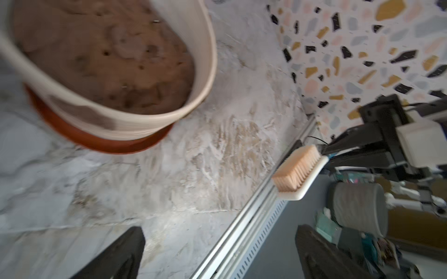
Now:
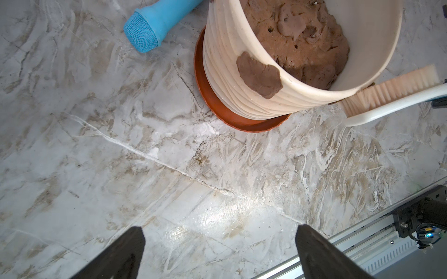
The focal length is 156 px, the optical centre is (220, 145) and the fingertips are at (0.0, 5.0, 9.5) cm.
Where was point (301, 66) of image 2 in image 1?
[154, 85]
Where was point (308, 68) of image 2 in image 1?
[161, 86]
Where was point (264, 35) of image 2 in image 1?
[100, 60]
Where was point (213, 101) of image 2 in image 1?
[76, 132]
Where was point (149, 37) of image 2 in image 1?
out of view
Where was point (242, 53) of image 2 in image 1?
[51, 97]
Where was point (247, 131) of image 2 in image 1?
[133, 152]
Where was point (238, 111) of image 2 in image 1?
[111, 138]
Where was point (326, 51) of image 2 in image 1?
[175, 68]
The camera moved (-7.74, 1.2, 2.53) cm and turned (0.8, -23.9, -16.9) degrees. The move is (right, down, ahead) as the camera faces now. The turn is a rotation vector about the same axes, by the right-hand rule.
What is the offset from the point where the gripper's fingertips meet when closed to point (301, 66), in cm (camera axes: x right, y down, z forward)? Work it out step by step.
In image 1: (154, 85)
Lens distortion: small
Without the rotation = (154, 85) rotated by (-0.8, 23.9, 16.9) degrees = (240, 85)
Disparity in x = 240 - 301 = -61 px
Pixels from centre = 240 - 220 = 20 px
Depth = (focal length * move right - pixels from centre * move ahead) / disparity = (156 * (-7.74) - 20 * 2.53) / (-61) = (-1207.44 - 50.6) / (-61) = -1258.04 / (-61) = 20.6 cm
Right of the camera ~ 10.7 cm
Down from the camera ~ -9.8 cm
Offset = (right, down, depth) - fingertips = (10.7, -9.8, 20.6) - (0.0, 5.0, 9.5) = (10.7, -14.8, 11.1) cm
Between the fingers? no
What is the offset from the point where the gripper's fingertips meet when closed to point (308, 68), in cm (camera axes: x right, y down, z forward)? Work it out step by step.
In image 1: (161, 86)
Lens distortion: small
Without the rotation = (161, 86) rotated by (-0.8, 23.9, 16.9) degrees = (246, 86)
Disparity in x = 246 - 308 = -62 px
Pixels from centre = 246 - 220 = 26 px
Depth = (focal length * move right - pixels from centre * move ahead) / disparity = (156 * (-7.74) - 26 * 2.53) / (-62) = (-1207.44 - 65.78) / (-62) = -1273.22 / (-62) = 20.5 cm
Right of the camera ~ 11.5 cm
Down from the camera ~ -9.5 cm
Offset = (right, down, depth) - fingertips = (11.5, -9.5, 20.5) - (0.0, 5.0, 9.5) = (11.5, -14.5, 11.0) cm
Between the fingers? no
